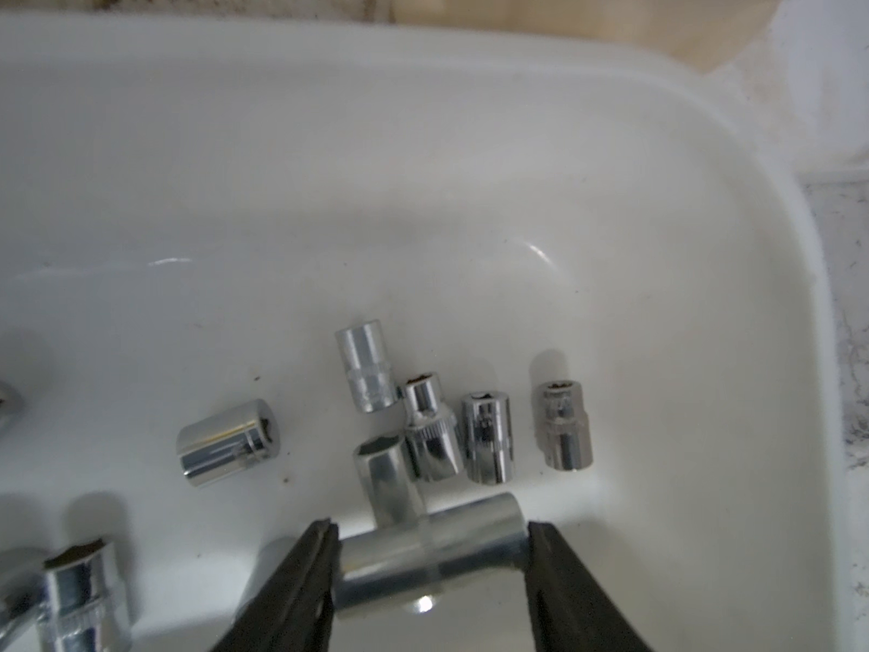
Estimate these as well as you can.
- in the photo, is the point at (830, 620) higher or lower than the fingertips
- Lower.
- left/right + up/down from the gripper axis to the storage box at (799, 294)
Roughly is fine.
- Right: 7 cm, up: 6 cm.
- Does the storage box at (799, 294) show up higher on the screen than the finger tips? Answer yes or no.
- Yes.
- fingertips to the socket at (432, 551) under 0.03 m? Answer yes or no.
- Yes.
